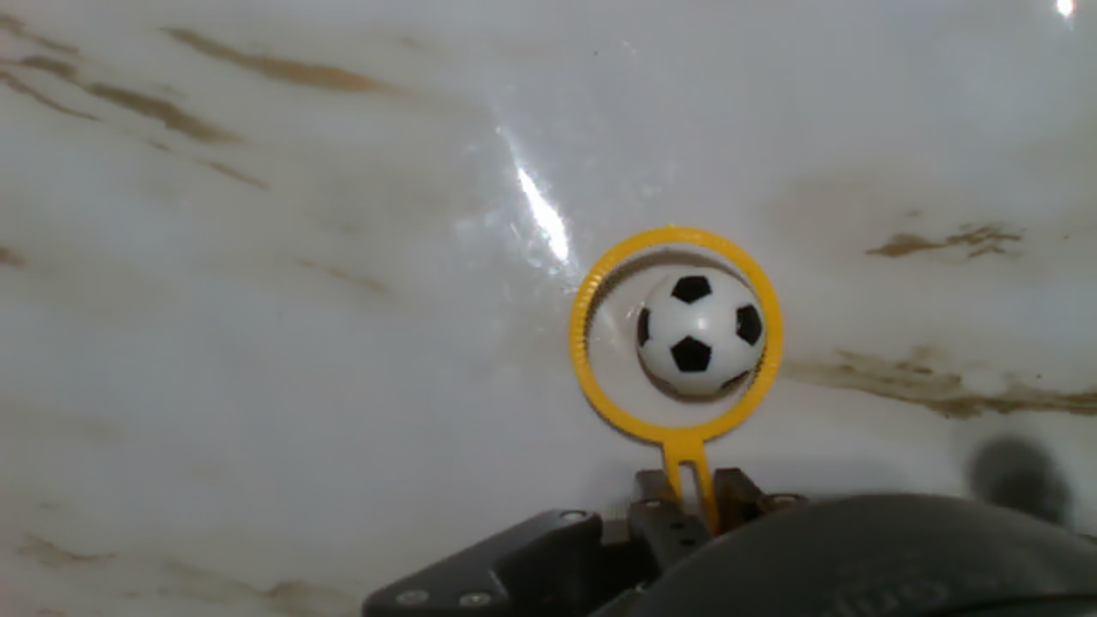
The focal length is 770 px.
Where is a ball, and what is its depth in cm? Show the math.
Location: (698, 324)
Edge pixels: (701, 268), (701, 396)
Size in pixels = 396 - 268 = 128 px
True size: about 3.5 cm
Distance from the camera = focal length * true size / size in pixels = 770 * 3.5 / 128 = 21.1 cm
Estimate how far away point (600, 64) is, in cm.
23.9
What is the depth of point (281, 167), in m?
0.240
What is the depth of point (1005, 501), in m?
0.231
